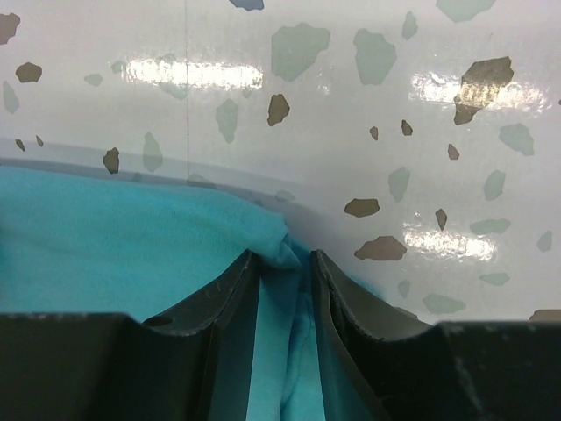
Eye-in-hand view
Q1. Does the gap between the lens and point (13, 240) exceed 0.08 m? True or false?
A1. True.

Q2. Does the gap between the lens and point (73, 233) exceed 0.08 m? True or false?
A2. True.

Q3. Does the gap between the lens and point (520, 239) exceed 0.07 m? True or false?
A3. True.

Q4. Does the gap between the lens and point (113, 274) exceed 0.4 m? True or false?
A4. False.

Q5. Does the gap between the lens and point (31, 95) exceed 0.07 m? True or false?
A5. True.

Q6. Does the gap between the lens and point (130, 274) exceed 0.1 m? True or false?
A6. True.

